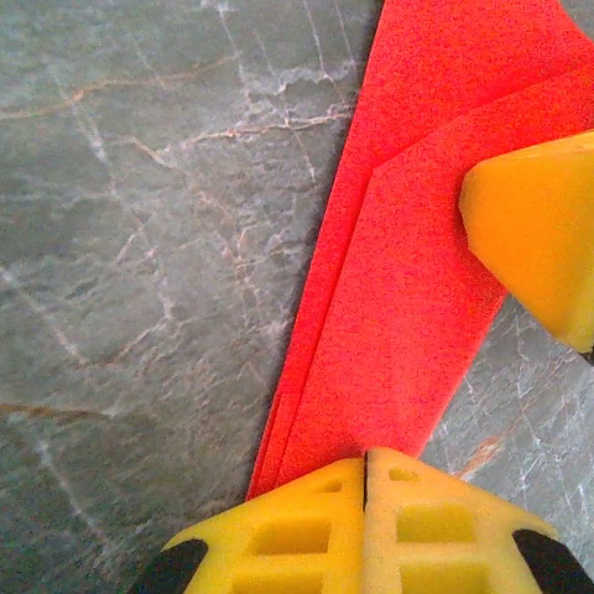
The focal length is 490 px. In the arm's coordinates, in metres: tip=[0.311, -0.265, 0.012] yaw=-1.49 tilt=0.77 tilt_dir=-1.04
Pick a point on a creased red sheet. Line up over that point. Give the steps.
Creased red sheet: at (470, 81)
Going straight down, the gripper lands at: (363, 472)
Error right in the picture ≈ 0.028 m
Error up in the picture ≈ 0.077 m
Picture right, in the arm's axes = (cos(yaw), sin(yaw)) = (cos(-1.49), sin(-1.49)) = (0.081, -0.997)
Picture up, in the arm's axes = (-sin(yaw), cos(yaw)) = (0.997, 0.081)
Move = error right * picture right + error up * picture up = 0.028 * (0.081, -0.997) + 0.077 * (0.997, 0.081) = (0.079, -0.022) m
New position = tip + move = (0.311, -0.265) + (0.079, -0.022) = (0.390, -0.287) m
Length of the move = sqrt(0.079^2 + (-0.022)^2) = 0.082 m
Lined up already (within 0.02 m)? 0.082 >= 0.02, so no
